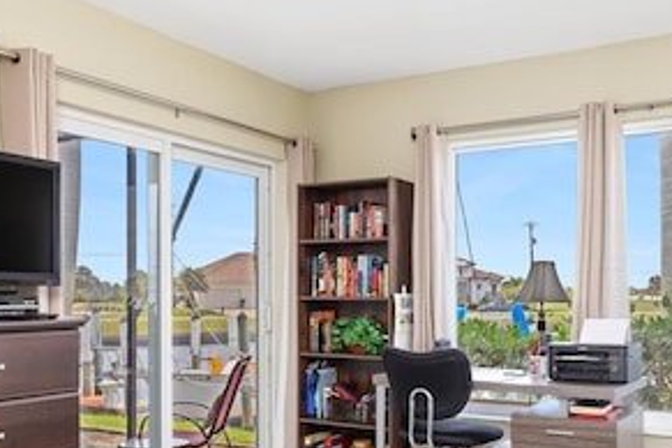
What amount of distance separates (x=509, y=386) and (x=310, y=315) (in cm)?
173

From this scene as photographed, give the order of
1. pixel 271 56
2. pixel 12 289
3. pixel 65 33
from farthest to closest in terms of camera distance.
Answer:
pixel 271 56, pixel 65 33, pixel 12 289

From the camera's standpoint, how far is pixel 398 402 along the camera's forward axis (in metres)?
3.94

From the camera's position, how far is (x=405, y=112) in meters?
4.97

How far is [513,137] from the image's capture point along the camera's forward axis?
457 centimetres

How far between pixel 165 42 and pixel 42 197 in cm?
143

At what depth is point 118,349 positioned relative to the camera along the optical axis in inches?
161

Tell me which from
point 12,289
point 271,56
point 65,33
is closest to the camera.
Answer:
point 12,289

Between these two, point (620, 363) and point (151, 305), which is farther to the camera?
point (151, 305)

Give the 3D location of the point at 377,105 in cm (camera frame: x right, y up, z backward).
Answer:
(30, 78, -510)

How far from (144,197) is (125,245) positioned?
286 mm

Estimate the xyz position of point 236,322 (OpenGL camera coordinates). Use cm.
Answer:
(-62, -64, -487)

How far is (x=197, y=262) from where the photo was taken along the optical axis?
4.58 metres

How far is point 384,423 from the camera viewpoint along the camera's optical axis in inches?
174

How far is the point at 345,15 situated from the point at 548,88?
52.0 inches

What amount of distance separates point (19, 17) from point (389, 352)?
231cm

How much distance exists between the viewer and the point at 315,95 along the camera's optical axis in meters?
5.41

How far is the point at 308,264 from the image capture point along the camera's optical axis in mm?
5073

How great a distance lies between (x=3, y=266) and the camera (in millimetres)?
3073

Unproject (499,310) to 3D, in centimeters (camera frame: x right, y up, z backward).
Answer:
(105, -55, -464)

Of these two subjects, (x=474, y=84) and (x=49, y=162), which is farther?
(x=474, y=84)

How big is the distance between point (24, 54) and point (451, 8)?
1.96 m
